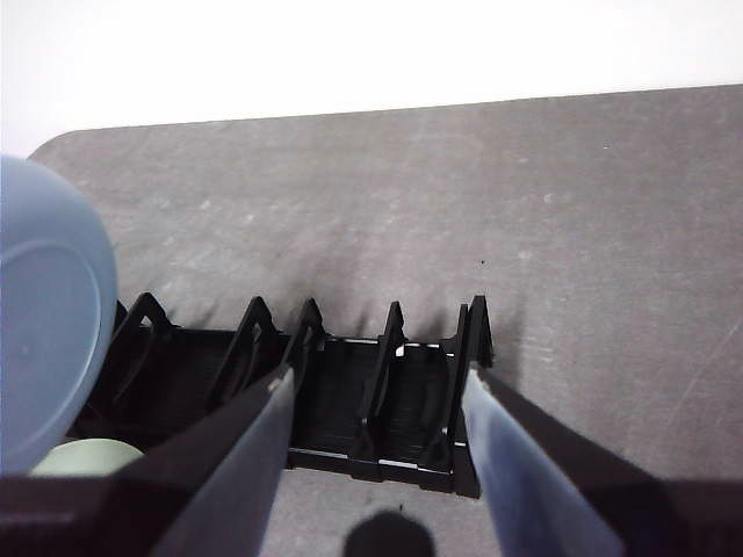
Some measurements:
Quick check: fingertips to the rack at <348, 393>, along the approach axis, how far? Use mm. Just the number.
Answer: 249
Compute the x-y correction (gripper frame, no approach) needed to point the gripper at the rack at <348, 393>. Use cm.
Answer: left 2.5; down 17.2
